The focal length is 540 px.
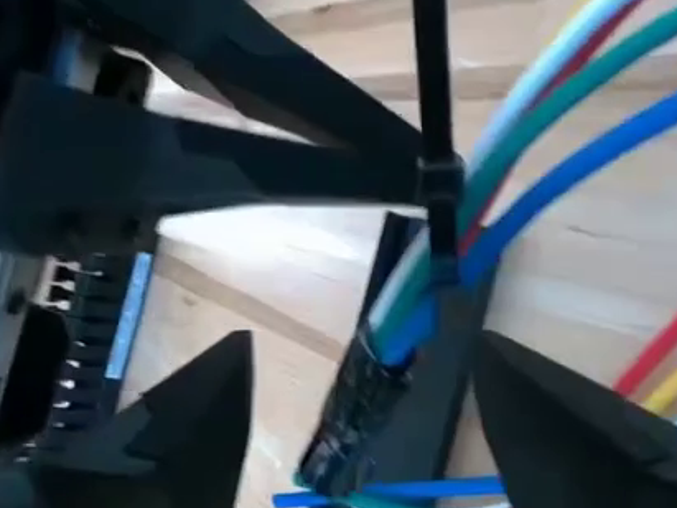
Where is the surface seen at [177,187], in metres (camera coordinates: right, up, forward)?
(-0.029, 0.012, 0.095)

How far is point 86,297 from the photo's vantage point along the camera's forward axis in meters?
0.342

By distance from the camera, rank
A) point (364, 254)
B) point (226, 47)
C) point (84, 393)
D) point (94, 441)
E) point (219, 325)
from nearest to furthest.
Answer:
point (94, 441), point (226, 47), point (364, 254), point (219, 325), point (84, 393)

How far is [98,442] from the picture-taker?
0.198 feet

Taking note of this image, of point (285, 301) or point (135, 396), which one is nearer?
point (285, 301)

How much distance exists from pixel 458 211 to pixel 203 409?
56 mm

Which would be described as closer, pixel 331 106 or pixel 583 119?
pixel 331 106

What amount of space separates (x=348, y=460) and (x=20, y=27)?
0.106 meters

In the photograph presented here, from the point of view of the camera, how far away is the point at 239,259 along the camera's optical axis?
0.298 meters

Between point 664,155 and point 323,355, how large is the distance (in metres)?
0.150

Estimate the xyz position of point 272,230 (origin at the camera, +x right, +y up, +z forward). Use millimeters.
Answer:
(-35, 12, 283)

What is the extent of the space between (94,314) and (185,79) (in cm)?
27.7

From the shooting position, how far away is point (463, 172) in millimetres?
94

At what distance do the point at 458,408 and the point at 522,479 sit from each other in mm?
101

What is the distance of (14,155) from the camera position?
3.31 inches

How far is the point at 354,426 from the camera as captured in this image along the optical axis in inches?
4.48

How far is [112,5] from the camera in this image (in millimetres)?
88

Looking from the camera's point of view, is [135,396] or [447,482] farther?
[135,396]

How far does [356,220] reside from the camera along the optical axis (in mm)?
242

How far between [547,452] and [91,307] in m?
0.325

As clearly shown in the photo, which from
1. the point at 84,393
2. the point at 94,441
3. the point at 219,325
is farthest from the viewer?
the point at 84,393

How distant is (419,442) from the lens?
0.195 meters

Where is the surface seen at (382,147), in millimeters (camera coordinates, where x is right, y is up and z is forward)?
(8, 19, 98)
